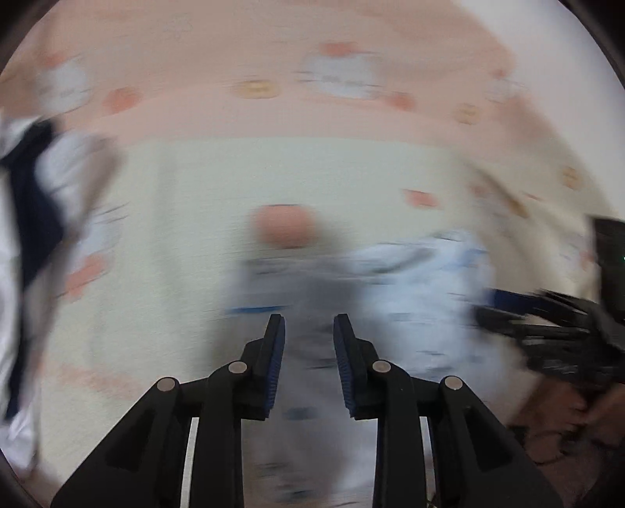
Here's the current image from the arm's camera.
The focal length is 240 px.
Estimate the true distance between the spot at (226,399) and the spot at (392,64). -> Approximately 56.9 centimeters.
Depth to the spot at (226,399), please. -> 6.2 centimeters.
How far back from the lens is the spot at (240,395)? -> About 6.9 centimeters.
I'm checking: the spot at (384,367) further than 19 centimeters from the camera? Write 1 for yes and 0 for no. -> 0
